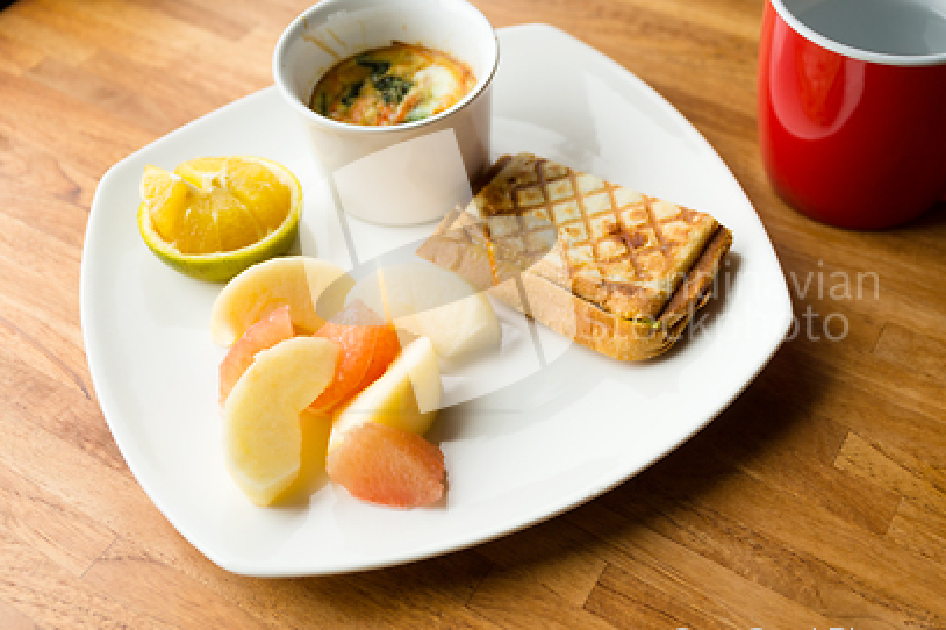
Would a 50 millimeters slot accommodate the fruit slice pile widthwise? no
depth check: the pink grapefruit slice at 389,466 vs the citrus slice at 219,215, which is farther The citrus slice lies farther out.
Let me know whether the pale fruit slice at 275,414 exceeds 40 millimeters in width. no
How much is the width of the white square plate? My estimate is 257 millimeters.
